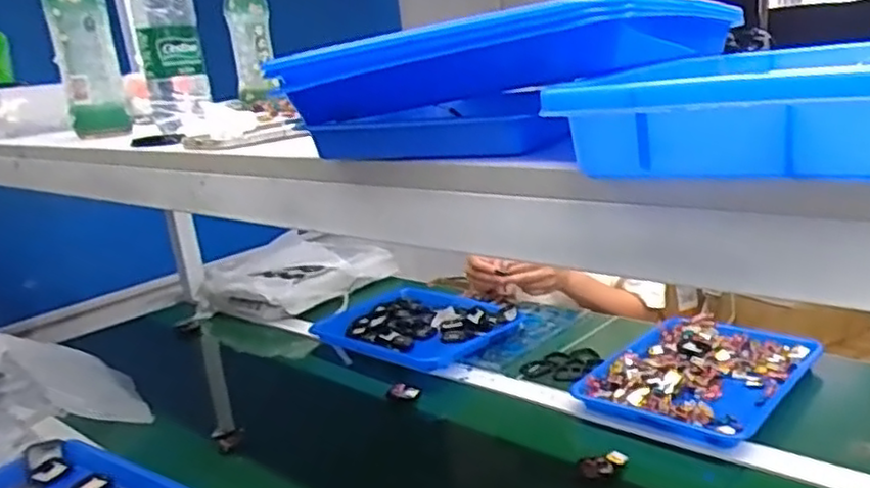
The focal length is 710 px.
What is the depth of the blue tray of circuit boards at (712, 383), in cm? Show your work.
Edges: (571, 394), (823, 350)
Real span ≈ 34.8 cm
Span in pixels = √((823 - 571)² + (394 - 350)²) = 256 px
Distance from the camera = focal length × real span / span in pixels = 710 × 34.8 / 256 = 96.5 cm
